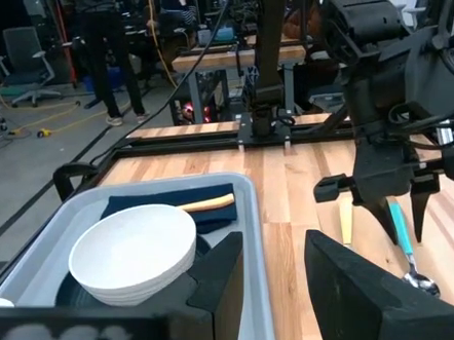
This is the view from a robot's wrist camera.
**How far must the end effector travel sideways and vertically to aim directly at the white bowl at 134,251?**
Translate 16.2 cm left and 17.5 cm down.

**How far forward of the tool tip is the white bowl at 134,251, along the tool axis?**
29.0 cm along the approach axis.

